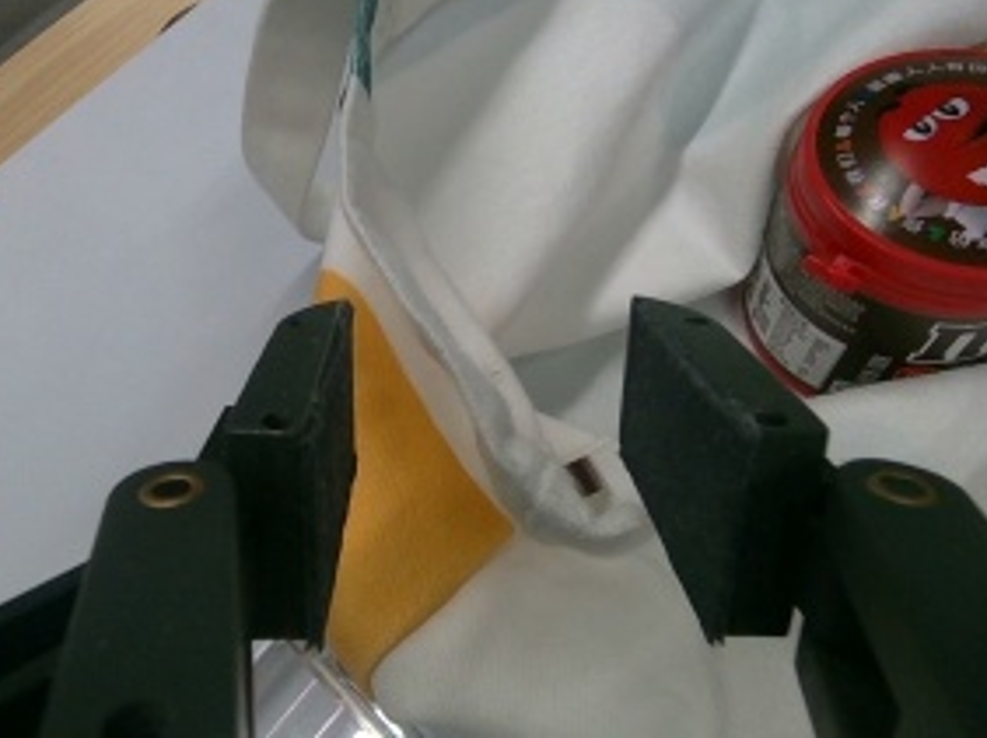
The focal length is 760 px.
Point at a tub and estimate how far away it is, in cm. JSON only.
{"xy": [939, 229], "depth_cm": 15.2}
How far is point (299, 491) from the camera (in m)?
0.074
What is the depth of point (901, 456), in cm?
16.6
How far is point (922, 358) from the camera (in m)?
0.176
